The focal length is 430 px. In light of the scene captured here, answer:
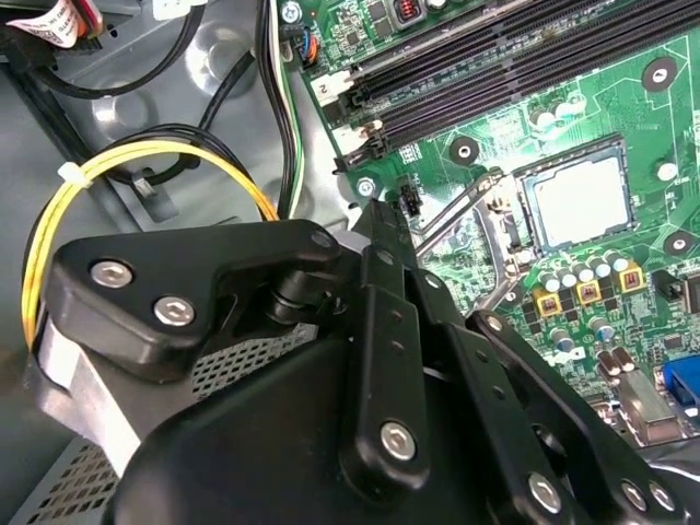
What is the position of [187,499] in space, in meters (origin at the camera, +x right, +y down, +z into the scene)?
(-0.019, 0.028, 0.051)

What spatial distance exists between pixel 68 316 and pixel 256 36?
0.126 meters

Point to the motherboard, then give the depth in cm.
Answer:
[492,121], 17.0 cm

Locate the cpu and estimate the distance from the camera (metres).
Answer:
(576, 203), 0.175 metres

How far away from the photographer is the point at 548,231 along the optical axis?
183mm

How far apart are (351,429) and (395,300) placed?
0.040 m

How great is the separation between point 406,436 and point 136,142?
0.111 metres

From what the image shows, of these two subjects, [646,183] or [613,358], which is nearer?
[646,183]

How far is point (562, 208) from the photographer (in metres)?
0.177

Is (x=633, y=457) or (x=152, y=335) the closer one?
(x=152, y=335)

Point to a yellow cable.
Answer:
(127, 151)

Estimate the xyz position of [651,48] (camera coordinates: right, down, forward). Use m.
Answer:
(0.109, -0.076, 0.155)

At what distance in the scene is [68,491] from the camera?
11.0 cm

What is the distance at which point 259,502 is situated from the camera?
0.054 metres

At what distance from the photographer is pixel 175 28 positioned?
16.9cm

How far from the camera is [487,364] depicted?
0.306ft

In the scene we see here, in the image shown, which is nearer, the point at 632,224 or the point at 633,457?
the point at 633,457

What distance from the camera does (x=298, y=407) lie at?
0.070 metres

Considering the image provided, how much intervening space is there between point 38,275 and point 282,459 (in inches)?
4.26

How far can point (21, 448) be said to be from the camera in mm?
129
